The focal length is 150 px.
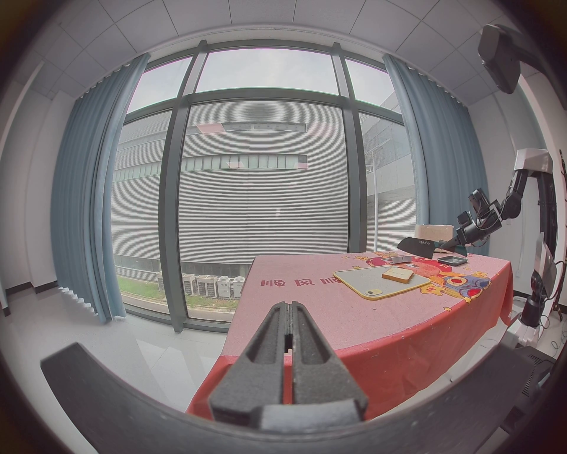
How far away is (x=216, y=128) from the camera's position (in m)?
1.104

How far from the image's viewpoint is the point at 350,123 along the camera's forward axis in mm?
1088

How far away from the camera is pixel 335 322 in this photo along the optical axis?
0.227 m

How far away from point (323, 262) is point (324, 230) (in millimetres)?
642

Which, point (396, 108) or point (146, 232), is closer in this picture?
point (146, 232)

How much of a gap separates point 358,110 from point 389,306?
5.379ft

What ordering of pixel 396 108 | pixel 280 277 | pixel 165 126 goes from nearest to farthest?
1. pixel 280 277
2. pixel 165 126
3. pixel 396 108

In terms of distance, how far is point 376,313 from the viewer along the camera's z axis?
0.239 metres

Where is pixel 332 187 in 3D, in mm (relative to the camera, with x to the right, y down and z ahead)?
(407, -314, 1204)

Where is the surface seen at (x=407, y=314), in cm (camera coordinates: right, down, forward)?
(23.1, 16.5, 21.3)

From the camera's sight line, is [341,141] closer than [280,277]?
No

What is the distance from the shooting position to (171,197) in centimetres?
101.6

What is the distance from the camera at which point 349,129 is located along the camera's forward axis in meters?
1.115

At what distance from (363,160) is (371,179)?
0.233 m

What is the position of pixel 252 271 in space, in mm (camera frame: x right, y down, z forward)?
(-100, 151, 498)

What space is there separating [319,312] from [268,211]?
97.2 centimetres

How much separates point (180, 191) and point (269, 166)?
2.515 ft

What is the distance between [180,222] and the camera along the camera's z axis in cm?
113.0

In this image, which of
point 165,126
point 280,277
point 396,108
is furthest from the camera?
point 396,108

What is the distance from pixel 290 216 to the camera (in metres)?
1.191

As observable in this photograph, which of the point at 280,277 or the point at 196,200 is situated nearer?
the point at 280,277

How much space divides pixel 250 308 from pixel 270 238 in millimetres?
914

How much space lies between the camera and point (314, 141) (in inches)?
46.21
